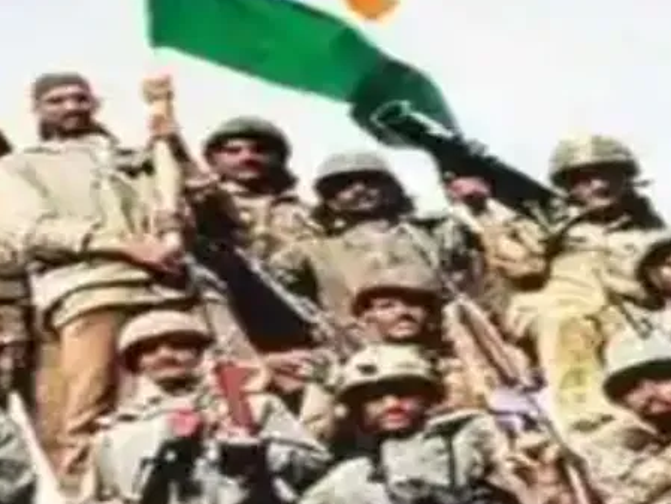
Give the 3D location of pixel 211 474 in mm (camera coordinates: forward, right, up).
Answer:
(12787, -355, -637)

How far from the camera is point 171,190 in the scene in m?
13.5

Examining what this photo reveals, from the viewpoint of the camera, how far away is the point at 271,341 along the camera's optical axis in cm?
1361

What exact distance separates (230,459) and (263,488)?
4.9 inches

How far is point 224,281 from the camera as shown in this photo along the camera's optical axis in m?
13.5

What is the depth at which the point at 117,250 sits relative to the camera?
13397 millimetres

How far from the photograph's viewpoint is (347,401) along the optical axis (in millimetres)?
13004

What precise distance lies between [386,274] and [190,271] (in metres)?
0.59

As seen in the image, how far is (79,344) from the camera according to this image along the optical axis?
13411 mm

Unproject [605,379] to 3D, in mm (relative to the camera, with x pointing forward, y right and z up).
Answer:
(13014, 787, -370)

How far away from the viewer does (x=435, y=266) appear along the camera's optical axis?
13.6 meters

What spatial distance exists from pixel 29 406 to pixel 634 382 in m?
1.95

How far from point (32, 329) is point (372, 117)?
139 centimetres

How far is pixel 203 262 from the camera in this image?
44.4ft

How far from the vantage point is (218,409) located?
12.9 meters

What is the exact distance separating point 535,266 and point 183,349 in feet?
4.20

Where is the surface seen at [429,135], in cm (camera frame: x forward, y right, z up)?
(1421, 30, 37)

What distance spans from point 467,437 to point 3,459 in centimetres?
135
